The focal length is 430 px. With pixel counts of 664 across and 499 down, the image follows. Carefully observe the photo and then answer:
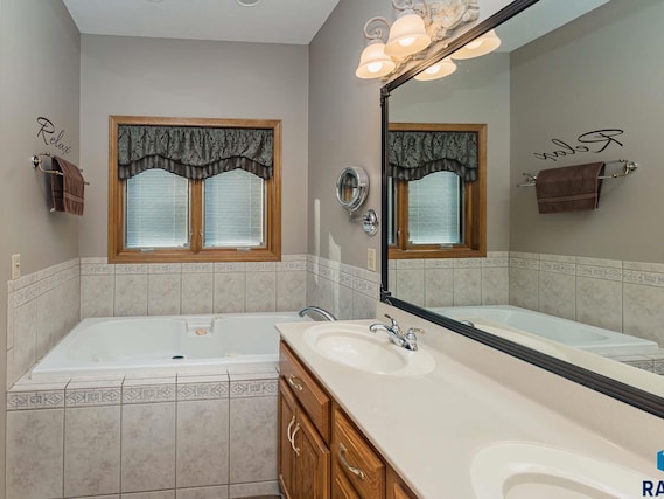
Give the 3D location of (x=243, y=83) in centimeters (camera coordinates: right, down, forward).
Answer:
(-71, -132, 342)

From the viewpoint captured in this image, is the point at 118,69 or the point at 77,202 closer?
the point at 77,202

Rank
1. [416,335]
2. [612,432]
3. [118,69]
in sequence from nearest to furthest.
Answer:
[612,432]
[416,335]
[118,69]

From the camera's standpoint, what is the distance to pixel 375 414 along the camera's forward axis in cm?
106

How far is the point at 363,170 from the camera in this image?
7.61 ft

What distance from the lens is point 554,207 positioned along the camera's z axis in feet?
3.76

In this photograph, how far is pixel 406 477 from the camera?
0.81 meters

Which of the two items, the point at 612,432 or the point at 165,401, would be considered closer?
the point at 612,432

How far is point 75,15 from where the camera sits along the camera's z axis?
2885 millimetres

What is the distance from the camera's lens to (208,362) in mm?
2234

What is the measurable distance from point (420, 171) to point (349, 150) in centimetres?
82

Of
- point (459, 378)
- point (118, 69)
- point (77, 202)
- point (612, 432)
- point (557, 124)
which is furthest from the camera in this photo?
point (118, 69)

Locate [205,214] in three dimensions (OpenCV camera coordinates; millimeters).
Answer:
(-1027, -285, 3482)

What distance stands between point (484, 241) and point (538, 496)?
840 mm

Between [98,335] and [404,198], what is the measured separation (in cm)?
239

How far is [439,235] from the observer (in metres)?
1.73

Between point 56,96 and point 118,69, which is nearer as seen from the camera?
point 56,96

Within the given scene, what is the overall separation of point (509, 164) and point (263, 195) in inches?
99.7

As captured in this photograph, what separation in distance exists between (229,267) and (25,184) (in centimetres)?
160

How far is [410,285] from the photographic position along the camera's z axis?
6.22 feet

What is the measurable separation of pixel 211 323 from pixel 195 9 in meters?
2.18

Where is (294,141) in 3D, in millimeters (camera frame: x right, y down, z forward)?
(-308, -880, 3528)

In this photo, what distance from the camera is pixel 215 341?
10.5 feet
